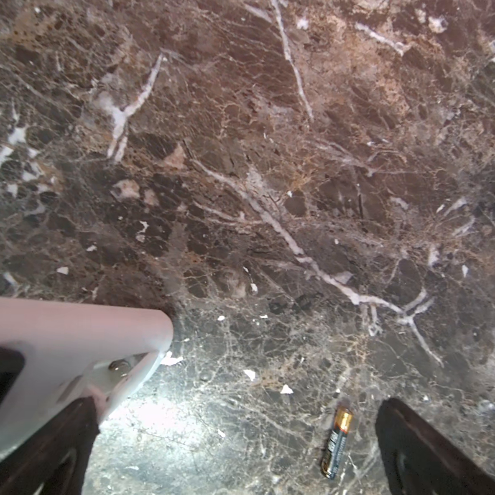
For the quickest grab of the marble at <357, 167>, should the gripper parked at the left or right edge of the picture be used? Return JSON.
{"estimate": "right"}
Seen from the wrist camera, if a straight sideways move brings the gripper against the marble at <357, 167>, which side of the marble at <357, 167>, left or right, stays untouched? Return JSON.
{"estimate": "right"}
